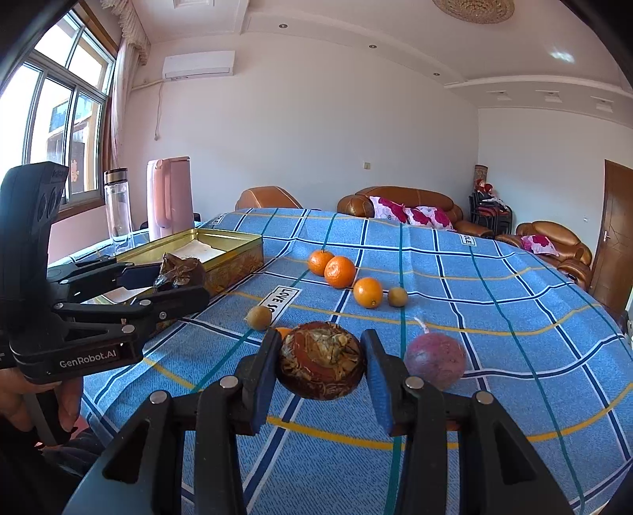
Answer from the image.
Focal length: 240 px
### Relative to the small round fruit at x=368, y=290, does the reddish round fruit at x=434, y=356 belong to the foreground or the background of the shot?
the foreground

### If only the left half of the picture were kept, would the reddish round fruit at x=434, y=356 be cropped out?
yes

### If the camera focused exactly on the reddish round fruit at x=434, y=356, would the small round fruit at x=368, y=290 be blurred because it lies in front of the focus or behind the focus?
behind the focus

